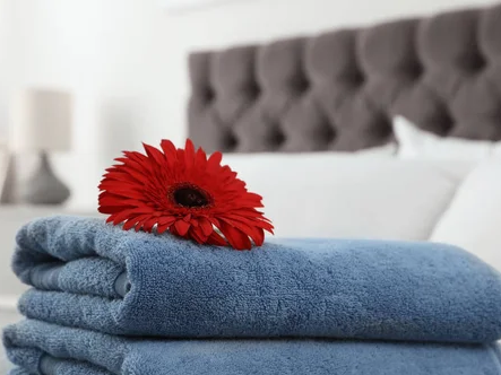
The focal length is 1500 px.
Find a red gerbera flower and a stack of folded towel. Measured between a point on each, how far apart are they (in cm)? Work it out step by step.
Red gerbera flower: at (182, 197), depth ~ 92.3 cm
Stack of folded towel: at (248, 330), depth ~ 89.1 cm
Offset in the image plane ~ 9.0 cm
Depth offset = 92.3 - 89.1 = 3.2 cm
Distance = sqrt(offset in the image plane**2 + depth offset**2) = sqrt(9.0**2 + 3.2**2) = 9.6 cm
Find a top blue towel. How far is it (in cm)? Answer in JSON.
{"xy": [258, 288], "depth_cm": 88.4}
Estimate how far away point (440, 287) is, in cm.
96.5
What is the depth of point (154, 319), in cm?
86.7
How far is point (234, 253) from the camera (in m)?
0.898
